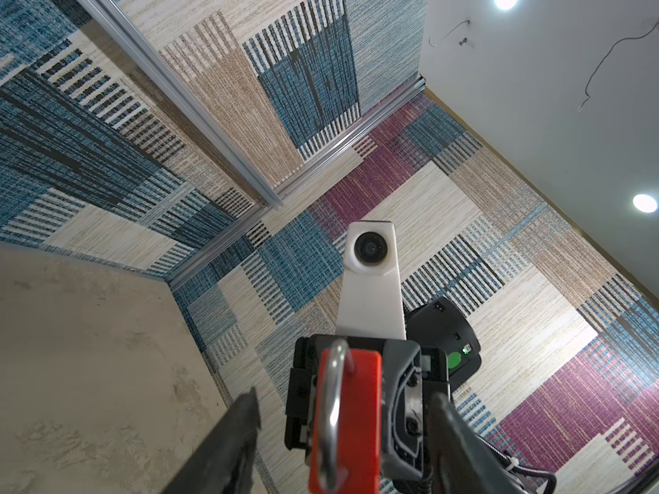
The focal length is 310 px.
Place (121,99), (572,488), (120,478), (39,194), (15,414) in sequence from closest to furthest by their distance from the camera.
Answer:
1. (15,414)
2. (120,478)
3. (121,99)
4. (39,194)
5. (572,488)

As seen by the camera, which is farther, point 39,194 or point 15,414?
point 39,194

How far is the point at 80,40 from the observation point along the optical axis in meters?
0.422

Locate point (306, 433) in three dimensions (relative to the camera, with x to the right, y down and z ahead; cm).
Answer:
(-1.4, 11.1, 20.2)

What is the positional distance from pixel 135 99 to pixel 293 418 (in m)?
0.545

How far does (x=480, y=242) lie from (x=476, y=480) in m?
0.799

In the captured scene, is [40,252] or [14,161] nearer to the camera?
[14,161]

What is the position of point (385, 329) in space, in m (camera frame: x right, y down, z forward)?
(0.037, 0.050, 0.203)

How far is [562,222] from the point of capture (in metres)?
0.744

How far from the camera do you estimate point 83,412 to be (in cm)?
48.0

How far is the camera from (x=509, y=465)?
0.399 metres

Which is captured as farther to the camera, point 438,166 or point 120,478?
point 438,166

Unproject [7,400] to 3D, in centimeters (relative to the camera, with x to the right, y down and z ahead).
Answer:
(-39.6, 17.8, 40.8)

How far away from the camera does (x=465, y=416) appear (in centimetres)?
71.0

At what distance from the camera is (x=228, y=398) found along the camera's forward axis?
850 millimetres

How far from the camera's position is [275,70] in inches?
24.21

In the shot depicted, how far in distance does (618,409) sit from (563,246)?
0.345 meters

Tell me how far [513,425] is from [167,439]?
71.0 centimetres

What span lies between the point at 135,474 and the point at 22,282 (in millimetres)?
335

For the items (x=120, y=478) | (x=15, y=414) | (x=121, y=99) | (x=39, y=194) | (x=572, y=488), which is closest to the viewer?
(x=15, y=414)

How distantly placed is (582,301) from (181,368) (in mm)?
938

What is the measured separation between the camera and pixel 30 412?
42.2 centimetres

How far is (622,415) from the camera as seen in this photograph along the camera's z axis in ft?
2.131
